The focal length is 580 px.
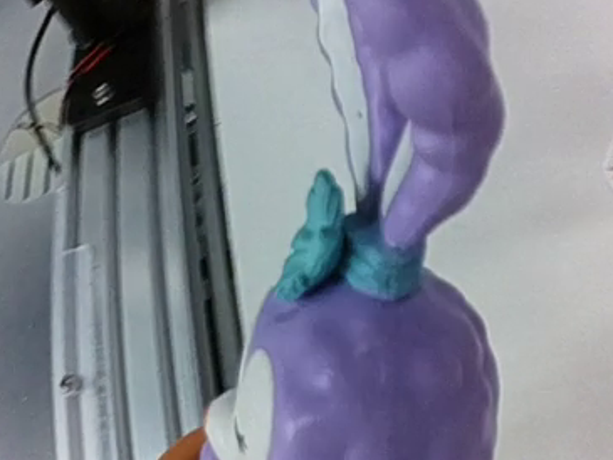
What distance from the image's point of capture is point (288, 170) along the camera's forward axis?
0.33 m

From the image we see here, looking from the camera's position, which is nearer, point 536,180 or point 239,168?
point 536,180

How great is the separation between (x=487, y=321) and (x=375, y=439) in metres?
0.23

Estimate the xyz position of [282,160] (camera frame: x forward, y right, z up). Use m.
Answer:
(0.335, -0.014, 0.041)

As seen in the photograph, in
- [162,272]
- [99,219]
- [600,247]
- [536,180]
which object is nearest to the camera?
[600,247]

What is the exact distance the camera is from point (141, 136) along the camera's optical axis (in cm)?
36.1

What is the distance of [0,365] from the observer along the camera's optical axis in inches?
12.43

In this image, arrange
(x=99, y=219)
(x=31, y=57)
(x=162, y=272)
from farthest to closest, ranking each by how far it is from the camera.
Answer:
(x=31, y=57), (x=99, y=219), (x=162, y=272)

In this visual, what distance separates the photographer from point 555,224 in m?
0.27

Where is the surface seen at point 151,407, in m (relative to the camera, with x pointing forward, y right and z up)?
(0.277, -0.079, -0.090)

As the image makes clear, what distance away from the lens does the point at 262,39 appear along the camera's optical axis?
1.274 feet

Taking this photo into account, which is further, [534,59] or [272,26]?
[272,26]

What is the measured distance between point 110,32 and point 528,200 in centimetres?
31.2

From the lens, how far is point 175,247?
12.47 inches

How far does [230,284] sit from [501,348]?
5.65 inches

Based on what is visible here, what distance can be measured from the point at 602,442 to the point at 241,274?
0.657ft

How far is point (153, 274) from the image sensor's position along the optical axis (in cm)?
31.2

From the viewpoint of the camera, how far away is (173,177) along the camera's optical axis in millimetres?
340

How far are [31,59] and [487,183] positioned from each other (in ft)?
1.24

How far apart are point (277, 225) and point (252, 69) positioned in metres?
0.12

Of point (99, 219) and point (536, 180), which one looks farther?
point (99, 219)

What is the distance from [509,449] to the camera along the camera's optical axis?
0.23 meters

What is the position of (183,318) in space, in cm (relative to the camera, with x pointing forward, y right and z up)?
(29.7, -6.5, -4.6)
